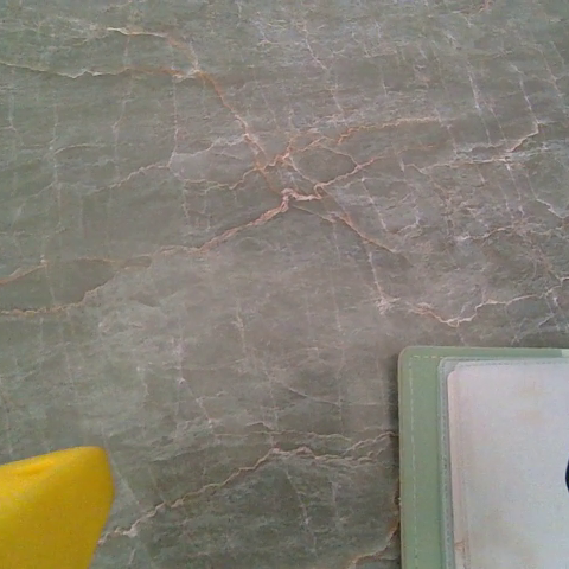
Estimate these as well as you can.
Input: If the jaws kept going straight ahead, would they pass within 1 in of the green card holder seen at (550, 464)?
a: Yes
b: No
Output: b
Input: How far in front of the end effector tip, along its axis, is the green card holder seen at (550, 464)?
a: 1.6 in
b: 7.1 in
c: 3.3 in
d: 15.1 in
Output: a
